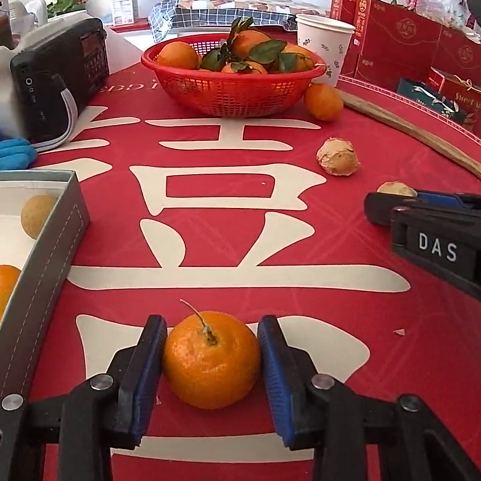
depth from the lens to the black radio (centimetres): 18.8
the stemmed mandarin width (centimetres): 3.4
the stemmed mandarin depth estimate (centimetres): 9.2
